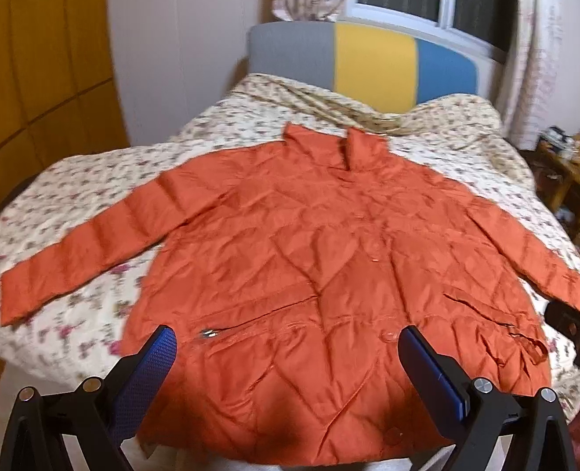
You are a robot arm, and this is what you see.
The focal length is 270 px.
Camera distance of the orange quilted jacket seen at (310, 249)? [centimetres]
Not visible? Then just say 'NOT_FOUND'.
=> approx. 31 cm
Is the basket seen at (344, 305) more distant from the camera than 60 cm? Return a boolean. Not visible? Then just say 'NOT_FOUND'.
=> NOT_FOUND
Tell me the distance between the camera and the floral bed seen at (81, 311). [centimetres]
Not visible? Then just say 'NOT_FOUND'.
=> approx. 27 cm
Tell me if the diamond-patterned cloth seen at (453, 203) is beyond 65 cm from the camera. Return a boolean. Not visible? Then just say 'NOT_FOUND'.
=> NOT_FOUND
